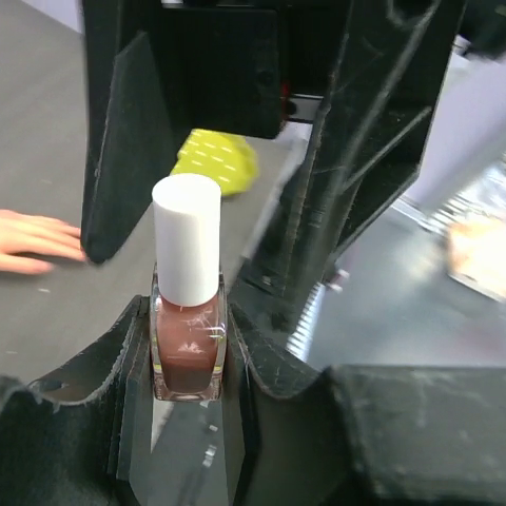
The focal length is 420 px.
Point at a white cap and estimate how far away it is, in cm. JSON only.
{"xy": [187, 199], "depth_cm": 9.4}
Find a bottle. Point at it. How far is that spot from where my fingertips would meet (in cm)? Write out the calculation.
Where the fingertips would meet: pixel (186, 306), depth ~ 14.9 cm
Bottle: pixel (189, 310), depth ~ 11.0 cm
Ahead = object depth - fingertip depth = 11.0 - 14.9 = -3.9 cm
Right of the fingertips ~ 0.2 cm
Down from the fingertips ~ -0.4 cm
Straight-line distance = sqrt(ahead**2 + right**2 + down**2) = sqrt((-3.9)**2 + 0.2**2 + (-0.4)**2) = 3.9 cm
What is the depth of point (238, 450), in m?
0.083
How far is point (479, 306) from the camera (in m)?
0.708
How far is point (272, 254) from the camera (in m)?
0.619
